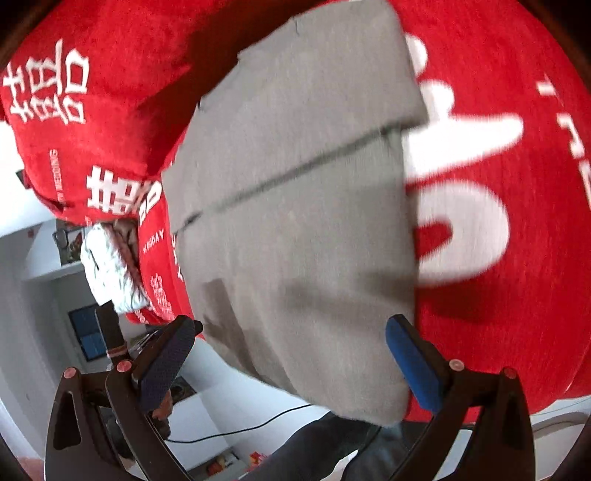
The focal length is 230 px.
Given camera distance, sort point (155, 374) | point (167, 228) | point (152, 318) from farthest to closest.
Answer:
point (152, 318) → point (167, 228) → point (155, 374)

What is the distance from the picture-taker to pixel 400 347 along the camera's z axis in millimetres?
86

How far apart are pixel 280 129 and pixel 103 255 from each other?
1.080 meters

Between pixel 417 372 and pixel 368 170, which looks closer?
pixel 417 372

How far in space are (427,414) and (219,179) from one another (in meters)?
0.318

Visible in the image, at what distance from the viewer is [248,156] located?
0.209m

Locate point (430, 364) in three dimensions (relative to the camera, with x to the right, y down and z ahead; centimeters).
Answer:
(5.1, 4.2, 6.4)

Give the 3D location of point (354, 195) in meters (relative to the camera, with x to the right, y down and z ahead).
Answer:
(0.041, -0.035, 0.140)

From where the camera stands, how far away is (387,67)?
105 mm

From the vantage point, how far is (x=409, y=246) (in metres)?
0.123

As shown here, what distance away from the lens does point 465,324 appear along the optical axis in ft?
0.343

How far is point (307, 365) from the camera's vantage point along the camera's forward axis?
0.197 metres

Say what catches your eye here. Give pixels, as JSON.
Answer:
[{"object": "black cable", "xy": [236, 431]}]

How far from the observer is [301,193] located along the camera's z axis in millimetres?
172

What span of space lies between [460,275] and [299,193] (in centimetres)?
12.9

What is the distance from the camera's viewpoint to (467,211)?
0.327 feet

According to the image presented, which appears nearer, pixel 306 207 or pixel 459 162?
pixel 459 162

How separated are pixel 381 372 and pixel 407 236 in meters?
0.101
